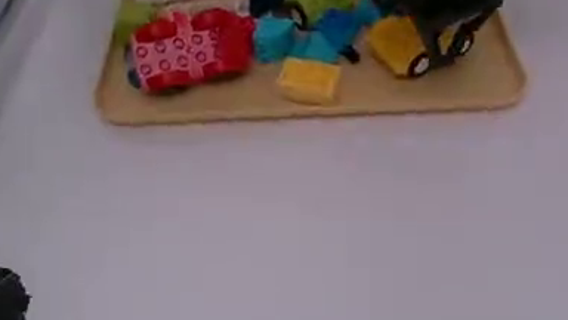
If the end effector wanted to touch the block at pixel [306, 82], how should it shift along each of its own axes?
0.3 cm right / 13.9 cm down / 37.3 cm forward
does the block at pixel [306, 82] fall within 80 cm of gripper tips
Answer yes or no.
Yes
